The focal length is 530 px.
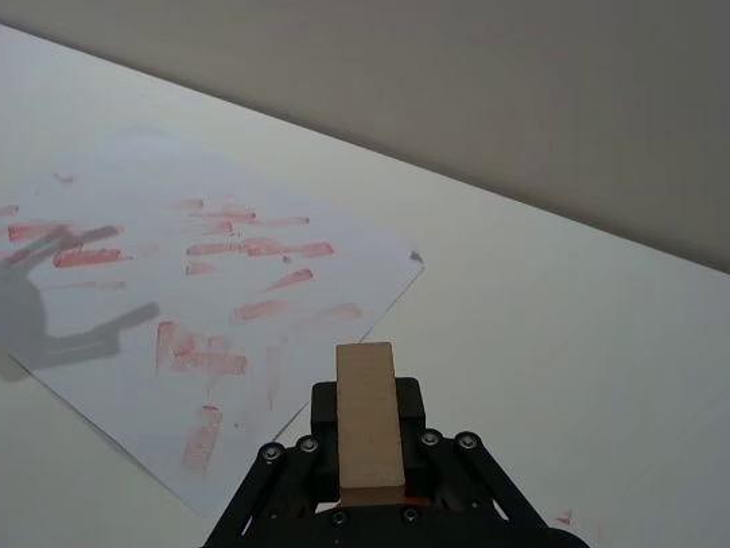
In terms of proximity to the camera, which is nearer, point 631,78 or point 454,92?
point 631,78

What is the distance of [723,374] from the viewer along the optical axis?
303 millimetres

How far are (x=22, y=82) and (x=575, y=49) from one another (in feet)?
1.624

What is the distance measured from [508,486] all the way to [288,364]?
0.600 ft

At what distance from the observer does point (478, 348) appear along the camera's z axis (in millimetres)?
309

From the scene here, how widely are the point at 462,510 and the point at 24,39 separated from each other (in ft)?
2.205

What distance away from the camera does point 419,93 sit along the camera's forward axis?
1.349 ft

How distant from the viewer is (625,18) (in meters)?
0.320

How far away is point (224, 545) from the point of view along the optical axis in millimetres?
104

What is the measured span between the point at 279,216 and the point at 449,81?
16.3 centimetres

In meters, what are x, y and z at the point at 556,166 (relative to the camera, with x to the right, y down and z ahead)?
(0.143, -0.081, 0.394)

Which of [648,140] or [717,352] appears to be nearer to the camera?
[717,352]

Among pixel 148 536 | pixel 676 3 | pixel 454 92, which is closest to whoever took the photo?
pixel 148 536

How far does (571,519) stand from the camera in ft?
0.805

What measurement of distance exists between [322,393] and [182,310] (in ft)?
0.605

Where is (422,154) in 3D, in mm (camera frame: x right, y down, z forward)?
(48, -100, 441)

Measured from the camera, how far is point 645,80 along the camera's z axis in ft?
1.097

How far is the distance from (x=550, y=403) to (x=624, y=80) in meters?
0.214

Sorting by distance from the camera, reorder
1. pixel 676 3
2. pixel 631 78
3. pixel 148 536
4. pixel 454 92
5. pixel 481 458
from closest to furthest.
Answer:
pixel 481 458 < pixel 148 536 < pixel 676 3 < pixel 631 78 < pixel 454 92

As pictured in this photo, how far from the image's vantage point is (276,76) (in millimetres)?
462

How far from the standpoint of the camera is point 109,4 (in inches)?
19.79

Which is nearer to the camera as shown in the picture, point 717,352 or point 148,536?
point 148,536

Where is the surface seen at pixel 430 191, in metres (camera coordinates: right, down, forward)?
(0.050, -0.063, 0.408)
